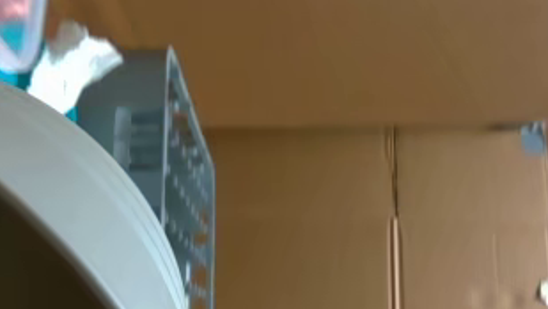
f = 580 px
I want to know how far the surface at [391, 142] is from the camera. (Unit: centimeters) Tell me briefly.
The z-distance from the camera to the surface at [391, 142] is 127.4cm.
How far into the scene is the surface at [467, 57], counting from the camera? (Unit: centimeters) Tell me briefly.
Measured from the camera, the surface at [467, 57] is 96.5cm away.
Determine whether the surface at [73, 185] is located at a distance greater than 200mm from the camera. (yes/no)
No
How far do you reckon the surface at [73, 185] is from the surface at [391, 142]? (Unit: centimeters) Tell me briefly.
The direct distance between the surface at [73, 185] and the surface at [391, 142] works out to 122.6cm.
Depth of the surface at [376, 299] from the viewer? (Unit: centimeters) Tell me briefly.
The z-distance from the camera to the surface at [376, 299] is 115.6cm.
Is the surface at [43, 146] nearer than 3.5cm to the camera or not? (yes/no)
No
